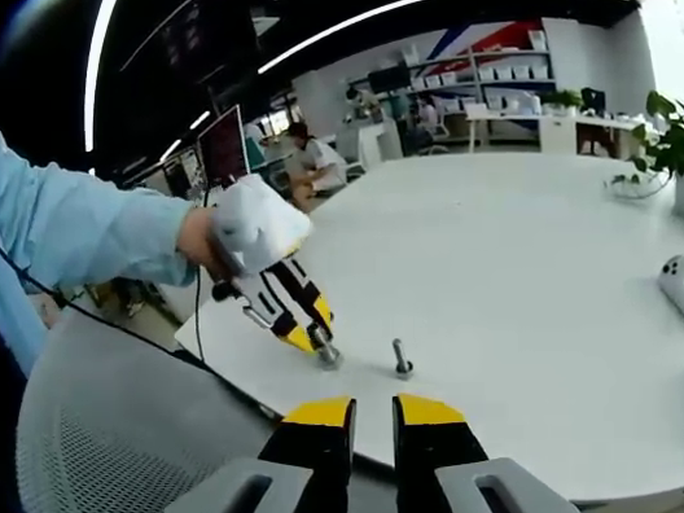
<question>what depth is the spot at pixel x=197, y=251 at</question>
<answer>24.9 cm</answer>
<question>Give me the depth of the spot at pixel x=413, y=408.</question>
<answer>9.1 cm</answer>
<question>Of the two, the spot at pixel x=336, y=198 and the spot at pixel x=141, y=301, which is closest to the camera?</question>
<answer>The spot at pixel x=336, y=198</answer>
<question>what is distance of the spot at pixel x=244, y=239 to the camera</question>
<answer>20.5 cm</answer>
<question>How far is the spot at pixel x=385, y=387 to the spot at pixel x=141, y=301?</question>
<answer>495.1 cm</answer>
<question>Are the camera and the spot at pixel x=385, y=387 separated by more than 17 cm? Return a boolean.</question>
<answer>True</answer>
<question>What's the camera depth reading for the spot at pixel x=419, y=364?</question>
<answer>29.8 cm</answer>
